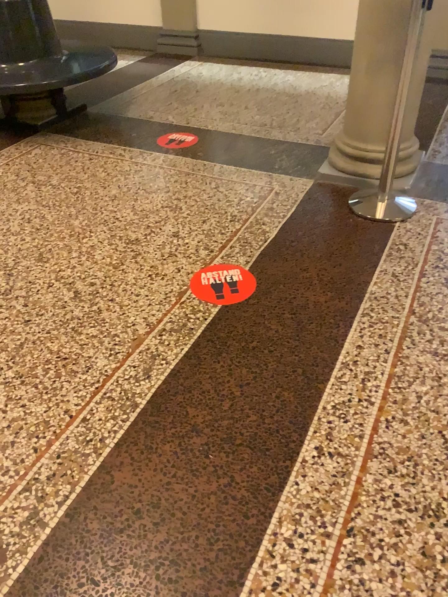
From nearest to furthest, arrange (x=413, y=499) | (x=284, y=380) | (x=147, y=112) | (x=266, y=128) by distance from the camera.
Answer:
1. (x=413, y=499)
2. (x=284, y=380)
3. (x=266, y=128)
4. (x=147, y=112)

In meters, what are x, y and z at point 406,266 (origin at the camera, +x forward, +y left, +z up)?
(2.27, -0.84, 0.12)

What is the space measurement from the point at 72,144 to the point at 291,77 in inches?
96.5

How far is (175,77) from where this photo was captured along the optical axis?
493 centimetres

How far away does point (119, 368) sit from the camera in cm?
182

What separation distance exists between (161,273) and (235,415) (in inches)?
34.7

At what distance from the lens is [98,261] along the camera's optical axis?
2.37 metres

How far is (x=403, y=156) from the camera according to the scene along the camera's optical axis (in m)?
3.09

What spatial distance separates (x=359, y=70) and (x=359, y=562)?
2.37 meters

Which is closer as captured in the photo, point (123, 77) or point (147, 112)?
point (147, 112)

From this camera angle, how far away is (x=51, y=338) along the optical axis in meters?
1.95

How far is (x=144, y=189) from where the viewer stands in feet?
9.73

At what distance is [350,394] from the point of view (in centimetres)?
170

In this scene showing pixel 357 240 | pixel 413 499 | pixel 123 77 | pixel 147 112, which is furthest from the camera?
pixel 123 77

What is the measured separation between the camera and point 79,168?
3.24 meters

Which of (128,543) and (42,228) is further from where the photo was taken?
(42,228)

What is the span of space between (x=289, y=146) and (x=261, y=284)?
159cm

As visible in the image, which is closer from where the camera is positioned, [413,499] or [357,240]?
[413,499]

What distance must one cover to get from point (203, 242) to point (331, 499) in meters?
1.43

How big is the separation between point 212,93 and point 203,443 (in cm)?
369

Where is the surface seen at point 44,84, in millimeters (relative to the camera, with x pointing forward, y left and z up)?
(3332, 1204, 1403)

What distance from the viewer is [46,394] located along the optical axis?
172 centimetres

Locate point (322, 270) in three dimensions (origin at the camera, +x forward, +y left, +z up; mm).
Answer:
(2266, -454, 99)
